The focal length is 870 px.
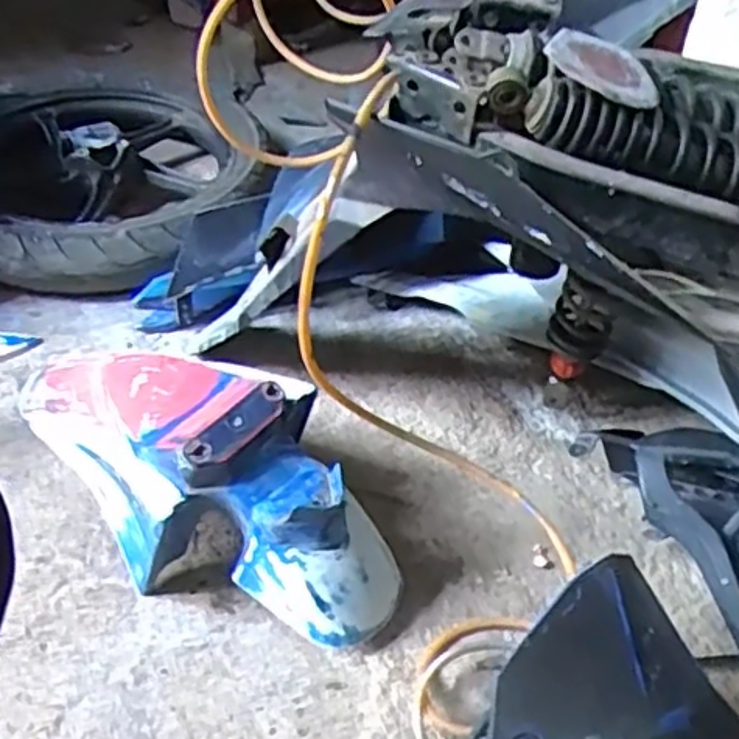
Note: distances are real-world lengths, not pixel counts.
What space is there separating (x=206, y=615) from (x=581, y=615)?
0.32m

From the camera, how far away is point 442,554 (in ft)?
2.69

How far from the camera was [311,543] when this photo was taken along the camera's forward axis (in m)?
0.71

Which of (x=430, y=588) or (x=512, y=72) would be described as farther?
(x=430, y=588)

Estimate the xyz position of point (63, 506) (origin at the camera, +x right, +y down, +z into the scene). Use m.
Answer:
(-0.294, 0.132, 0.831)

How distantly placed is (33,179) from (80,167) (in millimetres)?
61

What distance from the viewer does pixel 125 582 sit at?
0.78 metres

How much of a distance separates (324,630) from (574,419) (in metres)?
0.42

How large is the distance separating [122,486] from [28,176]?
22.65 inches

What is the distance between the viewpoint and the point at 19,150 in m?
1.16

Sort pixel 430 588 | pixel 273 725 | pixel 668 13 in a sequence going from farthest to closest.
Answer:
pixel 668 13 → pixel 430 588 → pixel 273 725

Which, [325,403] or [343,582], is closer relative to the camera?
[343,582]

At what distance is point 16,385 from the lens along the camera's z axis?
94.1 cm

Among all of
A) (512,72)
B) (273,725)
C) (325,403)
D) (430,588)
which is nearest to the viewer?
(512,72)

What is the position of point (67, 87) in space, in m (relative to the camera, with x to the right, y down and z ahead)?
(-0.448, -0.418, 1.289)

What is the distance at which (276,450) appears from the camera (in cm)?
75.3

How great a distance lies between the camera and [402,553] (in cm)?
84.6

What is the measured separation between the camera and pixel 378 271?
1081mm

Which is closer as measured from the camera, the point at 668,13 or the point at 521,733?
the point at 521,733

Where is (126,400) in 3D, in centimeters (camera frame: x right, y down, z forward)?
(-21.4, 2.7, 76.4)

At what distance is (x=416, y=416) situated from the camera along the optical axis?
3.143 feet

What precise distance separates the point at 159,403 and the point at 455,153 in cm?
33.7

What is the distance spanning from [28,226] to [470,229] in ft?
1.69
